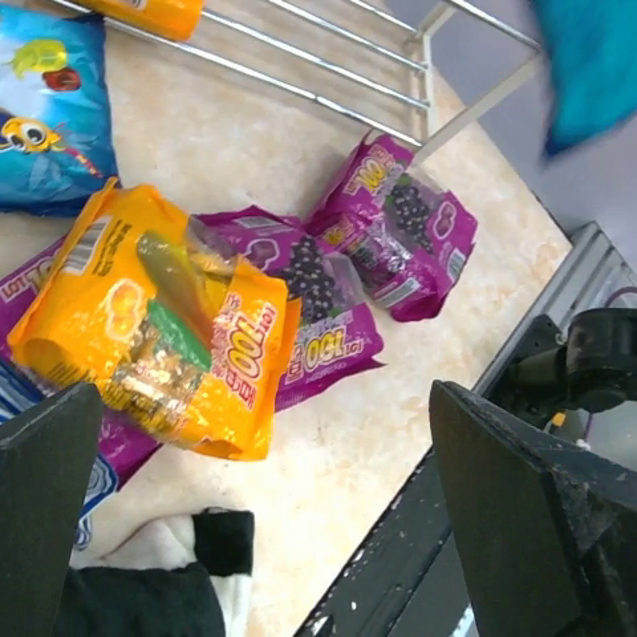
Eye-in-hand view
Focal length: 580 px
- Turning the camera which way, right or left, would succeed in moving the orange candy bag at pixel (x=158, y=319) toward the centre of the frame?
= left
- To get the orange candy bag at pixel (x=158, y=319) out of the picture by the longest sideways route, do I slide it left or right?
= right
